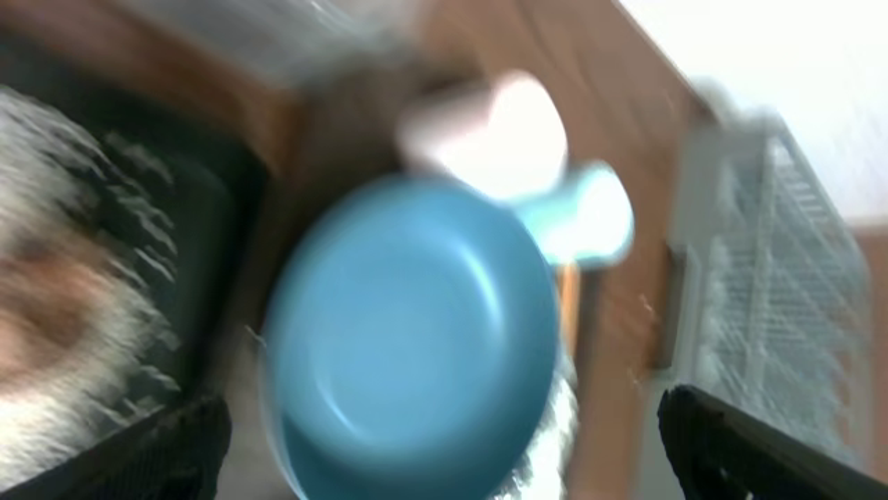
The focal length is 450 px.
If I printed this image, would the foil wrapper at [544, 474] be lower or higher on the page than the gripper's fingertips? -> lower
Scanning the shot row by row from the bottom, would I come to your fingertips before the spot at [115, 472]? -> no
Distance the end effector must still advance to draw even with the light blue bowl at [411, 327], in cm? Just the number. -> 17.4
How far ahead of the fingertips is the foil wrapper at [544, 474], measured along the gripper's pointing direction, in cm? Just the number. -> 18.6
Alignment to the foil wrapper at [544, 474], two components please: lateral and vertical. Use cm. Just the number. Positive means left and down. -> (-8.1, 26.2)
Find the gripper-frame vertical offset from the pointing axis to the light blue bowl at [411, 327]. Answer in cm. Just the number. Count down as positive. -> 10.3
